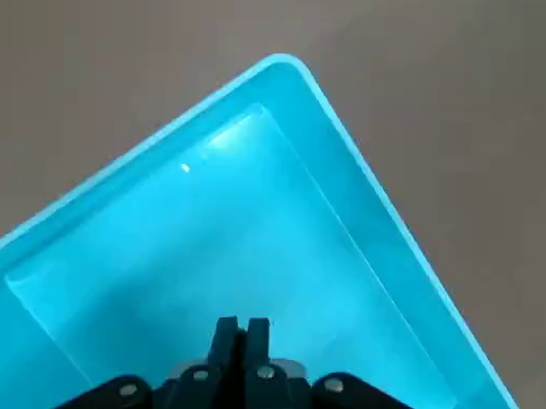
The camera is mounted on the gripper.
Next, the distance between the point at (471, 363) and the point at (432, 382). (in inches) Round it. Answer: roughly 4 in
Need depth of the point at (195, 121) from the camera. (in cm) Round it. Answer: roughly 21 cm
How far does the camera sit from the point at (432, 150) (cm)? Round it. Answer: roughly 31 cm
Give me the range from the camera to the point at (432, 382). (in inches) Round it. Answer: roughly 13 in
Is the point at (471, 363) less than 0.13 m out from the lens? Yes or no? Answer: no
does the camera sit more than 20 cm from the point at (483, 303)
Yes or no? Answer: yes
